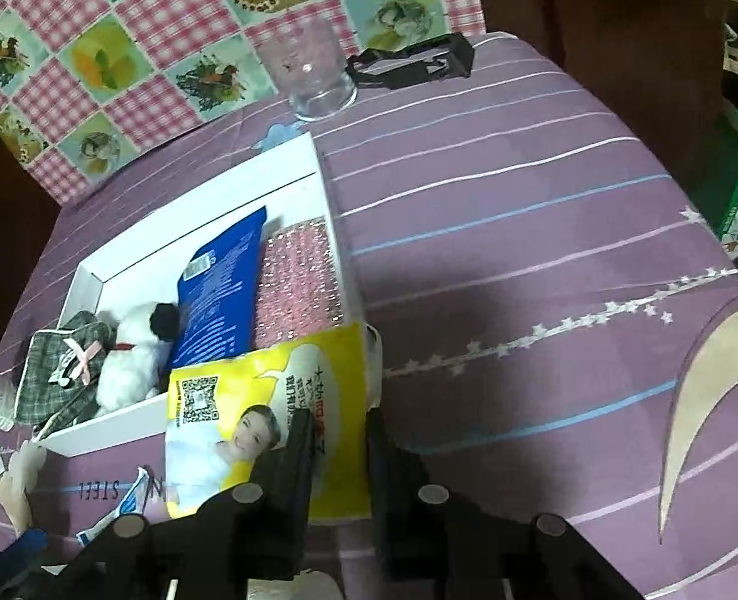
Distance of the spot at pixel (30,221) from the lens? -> Roughly 58.5 cm
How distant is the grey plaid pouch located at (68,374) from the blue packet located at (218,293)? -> Roughly 12.8 cm
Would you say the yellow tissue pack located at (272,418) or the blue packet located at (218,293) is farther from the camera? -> The blue packet
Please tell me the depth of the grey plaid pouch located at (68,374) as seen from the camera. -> Roughly 20.3 cm
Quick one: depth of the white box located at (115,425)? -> Roughly 19.0 cm
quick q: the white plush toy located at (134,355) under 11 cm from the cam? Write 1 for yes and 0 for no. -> 0
